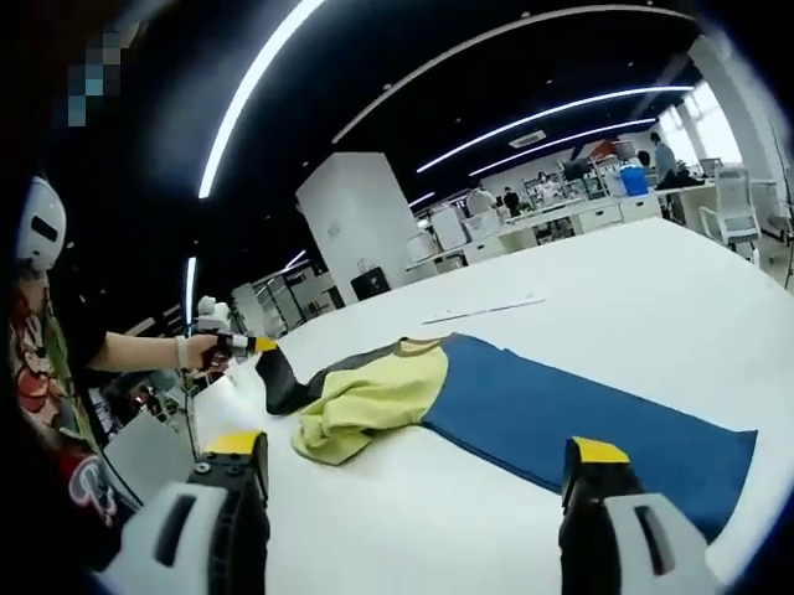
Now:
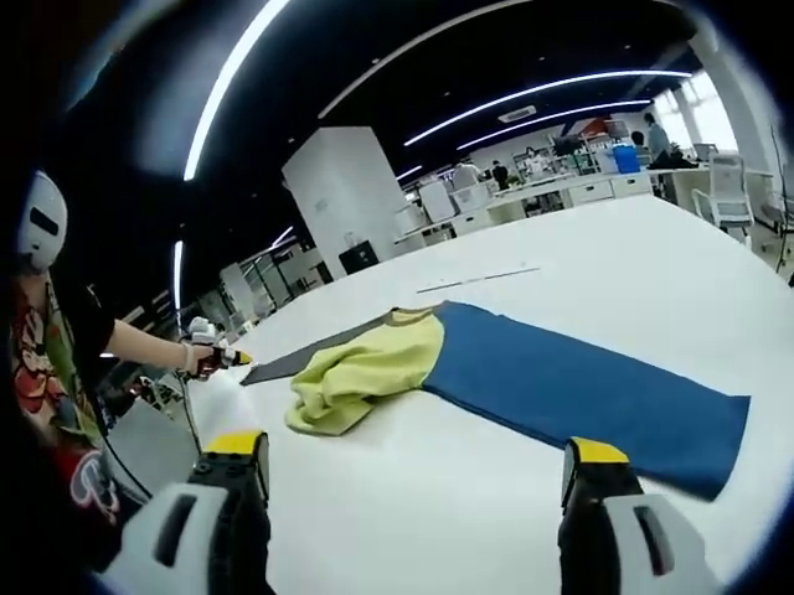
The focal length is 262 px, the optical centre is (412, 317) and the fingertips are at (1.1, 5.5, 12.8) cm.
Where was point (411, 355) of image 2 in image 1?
[412, 389]
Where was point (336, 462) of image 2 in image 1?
[335, 492]
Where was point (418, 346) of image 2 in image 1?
[420, 381]
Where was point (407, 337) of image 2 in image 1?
[411, 371]
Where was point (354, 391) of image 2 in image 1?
[353, 423]
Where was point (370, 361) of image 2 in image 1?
[371, 394]
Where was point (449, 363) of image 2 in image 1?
[450, 399]
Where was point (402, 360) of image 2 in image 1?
[403, 394]
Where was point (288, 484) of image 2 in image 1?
[286, 507]
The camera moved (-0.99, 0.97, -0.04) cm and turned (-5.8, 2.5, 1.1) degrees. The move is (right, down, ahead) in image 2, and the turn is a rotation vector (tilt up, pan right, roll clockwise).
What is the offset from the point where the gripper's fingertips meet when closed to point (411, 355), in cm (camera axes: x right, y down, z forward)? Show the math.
Same point in image 1: (412, 389)
Lens distortion: small
Corrected for the turn = (412, 389) rotated by (5.8, -2.5, -1.1) degrees = (402, 361)
Parallax in x = 402 - 411 = -9 px, too small to triangulate
Depth: about 31.6 cm
Right of the camera = (x - centre x) * depth / focal length = (411 - 412) * 31.6 / 262 = -0.1 cm
Down from the camera = (y - centre y) * depth / focal length = (355 - 317) * 31.6 / 262 = 4.6 cm
From the fingertips = (right, down, depth) - fingertips = (-0.1, 4.6, 31.6) - (1.1, 5.5, 12.8) = (-1.2, -0.9, 18.8) cm
Between the fingers? no
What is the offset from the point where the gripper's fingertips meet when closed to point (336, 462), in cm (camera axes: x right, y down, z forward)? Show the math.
Same point in image 1: (335, 492)
Lens distortion: too large to triangulate
Depth: about 21.8 cm
Right of the camera: about -7.3 cm
Down from the camera: about 14.1 cm
From the fingertips = (right, down, depth) - fingertips = (-7.3, 14.1, 21.8) - (1.1, 5.5, 12.8) = (-8.4, 8.6, 9.0) cm
Between the fingers? no
